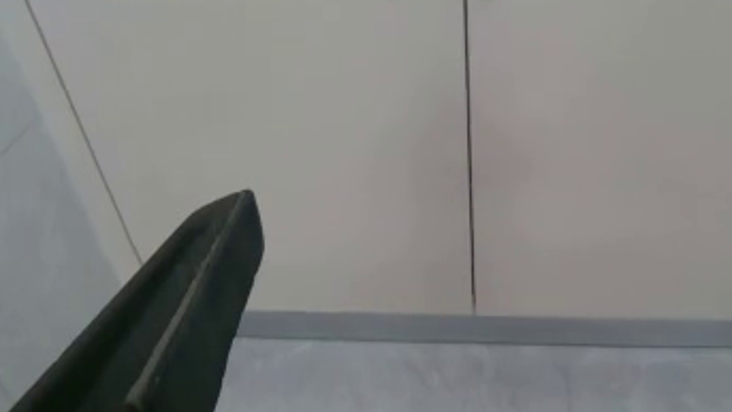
Query: Between the surface at 331,84 and the surface at 549,325, what's the distance? Roughly is fine.
Result: Around 469 millimetres, point to point.
Query: Measure the surface at 658,389 to the surface at 464,65, straight line. Roughly is fine.
Result: Best guess: 524 millimetres.
Query: For this image, determine the depth of the surface at 692,84. Roughly is fine.
Result: 640 millimetres or so.
Query: Camera-to-surface at 464,65 range? Roughly is fine.
Result: Close to 671 millimetres.
Query: how much farther is the surface at 109,195 compared to the surface at 331,84
Roughly is fine.
Result: 141 millimetres farther.
Query: Kindly provide the distance between the surface at 184,54 and the surface at 109,195. Roughly is fine.
Result: That's roughly 224 millimetres.
Query: Would the surface at 658,389 be more than 500 millimetres from the camera in this shot? (yes/no)
Result: yes
